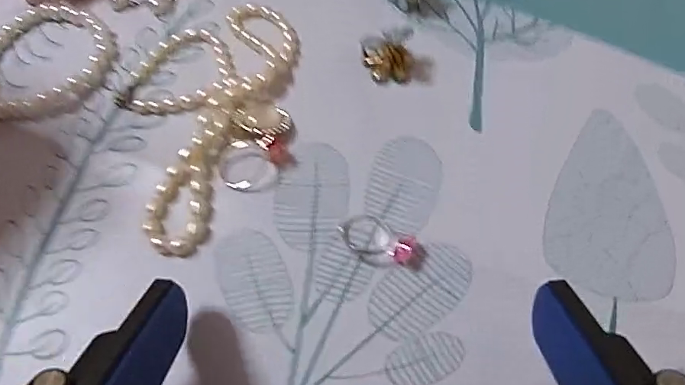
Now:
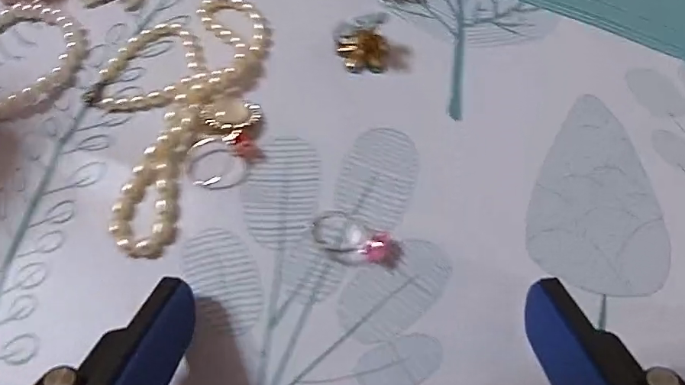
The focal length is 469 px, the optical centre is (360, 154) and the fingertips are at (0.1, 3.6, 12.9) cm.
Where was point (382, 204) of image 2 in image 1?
[408, 209]
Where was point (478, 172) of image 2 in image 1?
[497, 180]
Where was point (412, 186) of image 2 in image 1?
[436, 193]
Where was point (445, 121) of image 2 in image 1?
[466, 132]
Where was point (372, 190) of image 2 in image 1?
[398, 196]
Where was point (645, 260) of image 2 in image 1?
[654, 267]
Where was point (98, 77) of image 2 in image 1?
[129, 80]
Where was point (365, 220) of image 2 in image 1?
[392, 224]
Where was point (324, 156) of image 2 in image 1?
[352, 162]
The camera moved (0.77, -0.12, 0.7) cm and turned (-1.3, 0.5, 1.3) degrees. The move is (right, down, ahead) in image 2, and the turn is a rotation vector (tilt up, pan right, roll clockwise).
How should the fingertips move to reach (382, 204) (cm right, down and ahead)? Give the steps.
Match in image 1: (408, 209)
Lens distortion: small
Corrected for the turn = (408, 209) rotated by (1.3, -0.5, -1.3) degrees = (405, 197)
Shift in x = 405 − 382 = 23 px
Pixels from centre = 405 − 360 = 45 px
Depth = (focal length × move right − pixels from centre × move ahead) ÷ shift = (469 × 0.77 − 45 × 0.7) ÷ 23 = (361.13 − 31.5) ÷ 23 = 329.63 ÷ 23 = 14.3 cm
Right of the camera = (x − centre x) × depth ÷ focal length = (382 − 360) × 14.3 ÷ 469 = 0.7 cm
Down from the camera = (y − centre y) × depth ÷ focal length = (204 − 154) × 14.3 ÷ 469 = 1.5 cm
From the fingertips = (right, down, depth) − fingertips = (0.7, 1.5, 14.3) − (0.1, 3.6, 12.9) = (0.6, -2.1, 1.4) cm
Between the fingers? no
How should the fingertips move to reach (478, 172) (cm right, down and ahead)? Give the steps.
Match in image 1: (497, 180)
Lens distortion: too large to triangulate
Estimated depth ≈ 15.2 cm
Right of the camera = (x − centre x) × depth ÷ focal length = (478 − 360) × 15.2 ÷ 469 = 3.8 cm
Down from the camera = (y − centre y) × depth ÷ focal length = (172 − 154) × 15.2 ÷ 469 = 0.6 cm
From the fingertips = (right, down, depth) − fingertips = (3.8, 0.6, 15.2) − (0.1, 3.6, 12.9) = (3.7, -3.0, 2.3) cm
Between the fingers? no
